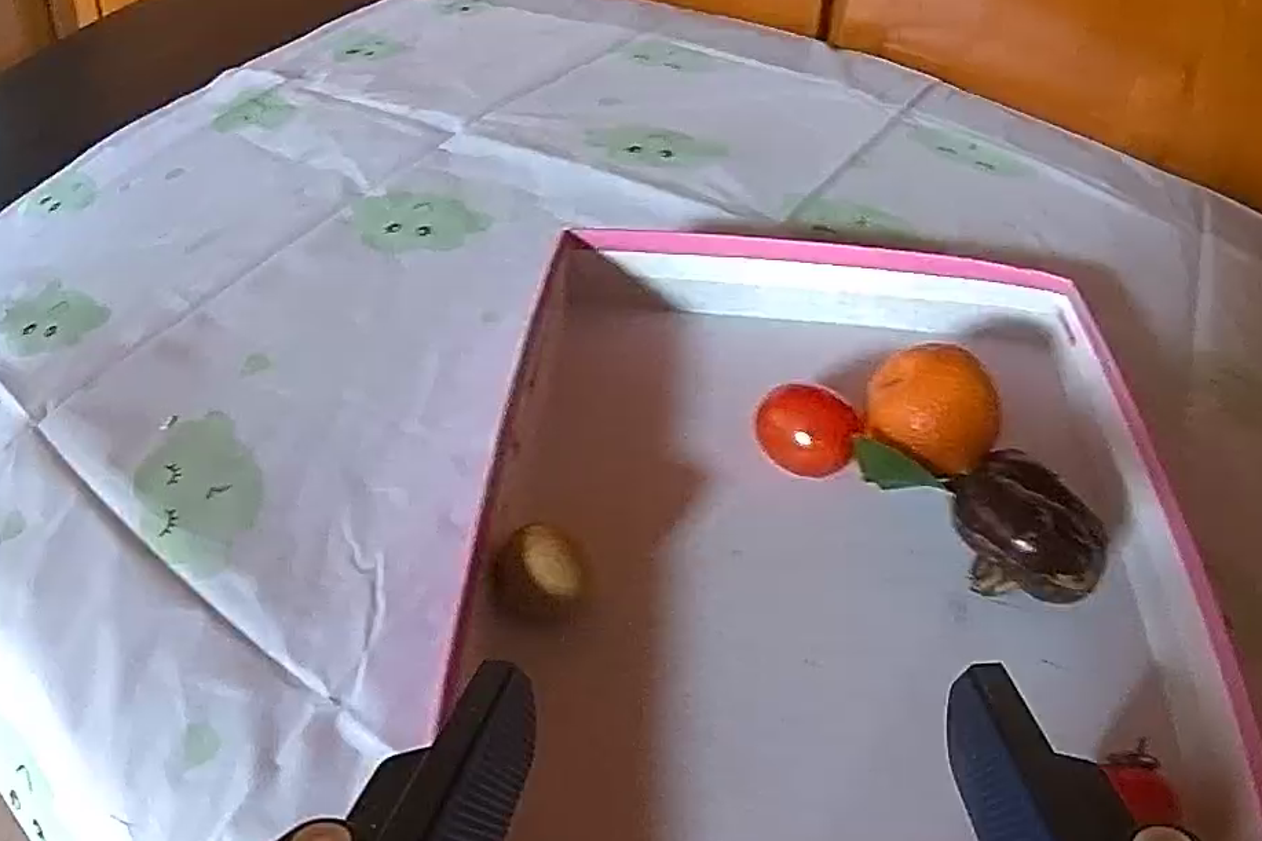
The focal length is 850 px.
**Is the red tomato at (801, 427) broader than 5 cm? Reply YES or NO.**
NO

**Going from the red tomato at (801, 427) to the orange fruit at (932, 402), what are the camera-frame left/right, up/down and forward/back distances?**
right by 3.6 cm, up by 0.7 cm, back by 0.6 cm

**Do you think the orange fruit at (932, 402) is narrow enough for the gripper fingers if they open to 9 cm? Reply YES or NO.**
YES

